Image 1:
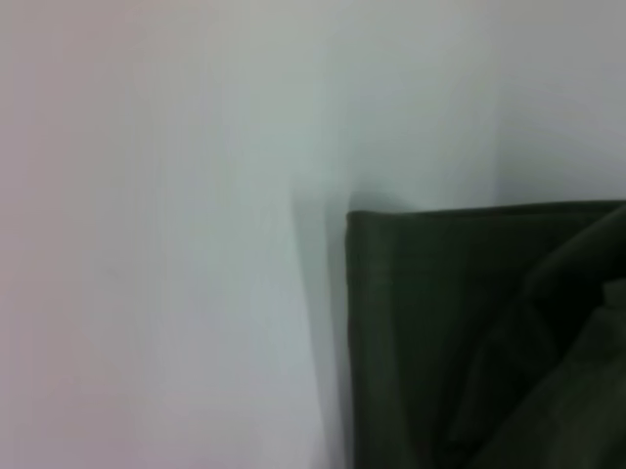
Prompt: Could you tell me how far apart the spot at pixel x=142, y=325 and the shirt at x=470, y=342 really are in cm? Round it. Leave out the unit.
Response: 11

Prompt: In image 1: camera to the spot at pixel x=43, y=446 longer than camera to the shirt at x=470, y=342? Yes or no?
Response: No

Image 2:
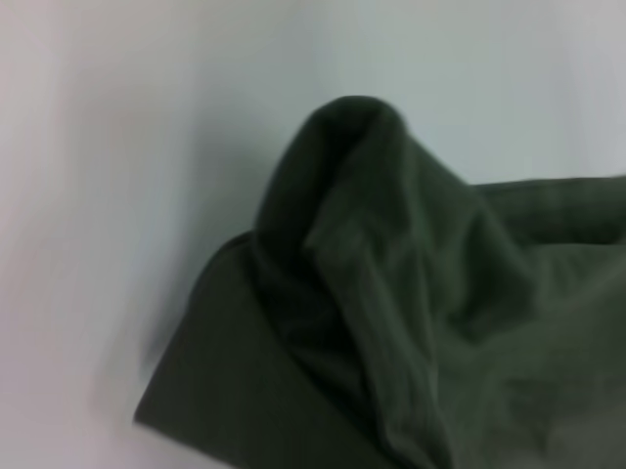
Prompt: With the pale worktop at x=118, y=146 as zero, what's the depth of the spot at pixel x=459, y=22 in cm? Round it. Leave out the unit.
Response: 17

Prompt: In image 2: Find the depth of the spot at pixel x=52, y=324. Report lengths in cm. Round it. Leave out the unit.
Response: 22

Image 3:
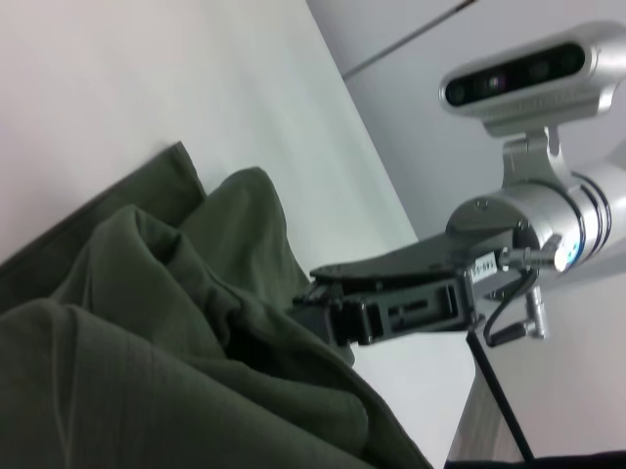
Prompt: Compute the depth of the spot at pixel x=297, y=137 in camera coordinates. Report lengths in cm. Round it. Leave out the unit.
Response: 63

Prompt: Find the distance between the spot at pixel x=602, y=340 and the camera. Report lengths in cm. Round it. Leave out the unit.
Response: 257

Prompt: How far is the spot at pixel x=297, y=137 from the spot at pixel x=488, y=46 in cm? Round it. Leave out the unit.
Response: 29

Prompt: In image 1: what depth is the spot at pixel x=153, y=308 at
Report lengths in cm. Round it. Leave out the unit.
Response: 18

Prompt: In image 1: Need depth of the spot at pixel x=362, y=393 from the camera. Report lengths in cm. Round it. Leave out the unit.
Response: 19

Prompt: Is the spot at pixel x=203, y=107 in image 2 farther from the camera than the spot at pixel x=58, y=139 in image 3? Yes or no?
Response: No

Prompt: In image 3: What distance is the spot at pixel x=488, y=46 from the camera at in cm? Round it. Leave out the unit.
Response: 74

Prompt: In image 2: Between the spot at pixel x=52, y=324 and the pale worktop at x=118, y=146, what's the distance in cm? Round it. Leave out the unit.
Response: 8

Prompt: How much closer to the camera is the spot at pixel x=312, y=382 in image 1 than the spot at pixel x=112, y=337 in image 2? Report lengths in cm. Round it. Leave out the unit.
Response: 5

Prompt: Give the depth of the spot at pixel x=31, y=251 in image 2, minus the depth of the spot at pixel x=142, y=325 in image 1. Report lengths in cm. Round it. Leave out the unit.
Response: 5

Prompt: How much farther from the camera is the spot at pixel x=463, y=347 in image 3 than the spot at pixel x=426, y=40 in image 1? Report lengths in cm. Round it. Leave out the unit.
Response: 59

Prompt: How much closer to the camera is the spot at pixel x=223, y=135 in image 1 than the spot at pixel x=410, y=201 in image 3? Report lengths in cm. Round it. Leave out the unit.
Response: 65

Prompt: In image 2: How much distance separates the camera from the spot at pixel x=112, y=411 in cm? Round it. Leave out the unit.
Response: 23

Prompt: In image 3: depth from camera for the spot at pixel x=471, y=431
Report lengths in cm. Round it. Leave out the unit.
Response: 261

